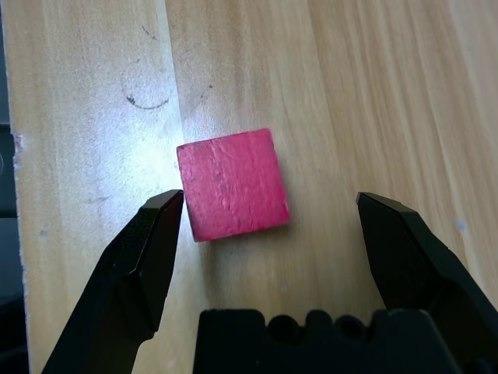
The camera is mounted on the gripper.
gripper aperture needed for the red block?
1.5 inches

